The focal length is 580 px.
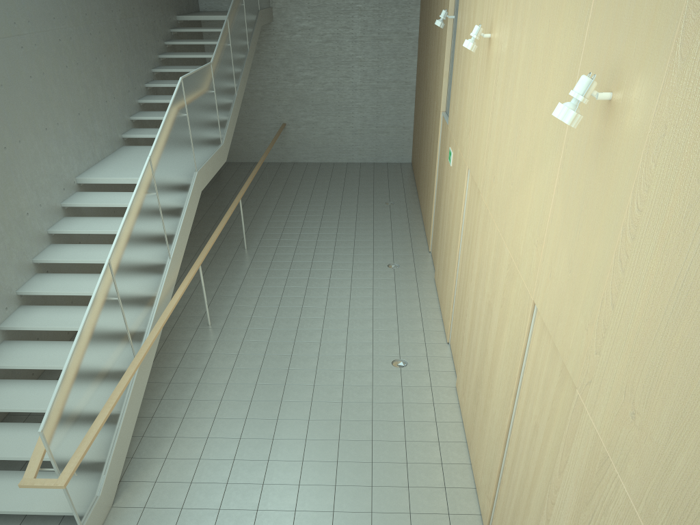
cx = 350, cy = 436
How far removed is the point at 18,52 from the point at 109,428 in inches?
173

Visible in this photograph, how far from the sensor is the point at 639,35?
211 cm

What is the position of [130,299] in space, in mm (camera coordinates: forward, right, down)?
(5319, -2013, -1257)

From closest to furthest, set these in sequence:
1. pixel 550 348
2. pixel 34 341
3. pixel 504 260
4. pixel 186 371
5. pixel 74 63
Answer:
pixel 550 348
pixel 504 260
pixel 34 341
pixel 186 371
pixel 74 63

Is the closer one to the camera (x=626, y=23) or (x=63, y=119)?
(x=626, y=23)

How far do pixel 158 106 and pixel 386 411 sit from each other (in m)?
7.79

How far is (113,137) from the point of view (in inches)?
331

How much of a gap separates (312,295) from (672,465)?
6926mm

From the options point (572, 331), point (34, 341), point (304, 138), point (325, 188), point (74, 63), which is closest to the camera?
point (572, 331)

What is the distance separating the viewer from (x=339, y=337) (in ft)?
23.9

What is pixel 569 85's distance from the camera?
9.34 ft

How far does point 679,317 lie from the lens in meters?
1.80

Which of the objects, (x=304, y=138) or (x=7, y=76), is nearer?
(x=7, y=76)

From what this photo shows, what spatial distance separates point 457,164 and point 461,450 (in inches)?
132

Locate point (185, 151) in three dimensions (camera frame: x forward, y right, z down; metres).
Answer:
(6.83, -1.93, -3.35)

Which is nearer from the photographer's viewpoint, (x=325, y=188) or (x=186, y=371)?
(x=186, y=371)

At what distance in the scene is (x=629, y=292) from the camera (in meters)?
2.16

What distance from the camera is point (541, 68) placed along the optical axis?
3327 mm

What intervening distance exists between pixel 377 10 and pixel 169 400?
10.9m

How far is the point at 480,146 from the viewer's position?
518cm

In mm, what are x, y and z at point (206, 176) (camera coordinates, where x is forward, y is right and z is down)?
(7621, -1888, -3416)

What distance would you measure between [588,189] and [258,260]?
7.35m

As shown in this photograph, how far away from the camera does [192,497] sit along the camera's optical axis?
504 centimetres
